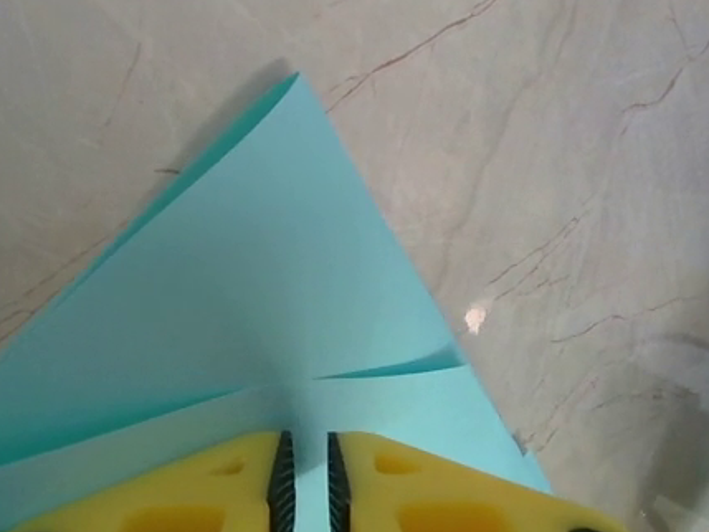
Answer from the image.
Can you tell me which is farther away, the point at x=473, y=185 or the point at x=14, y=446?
the point at x=473, y=185
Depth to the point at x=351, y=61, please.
8.7 centimeters
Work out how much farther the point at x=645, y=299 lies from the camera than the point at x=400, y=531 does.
10.9 centimeters
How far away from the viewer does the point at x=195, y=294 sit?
7.8 centimeters
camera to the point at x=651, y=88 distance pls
15.1 centimeters
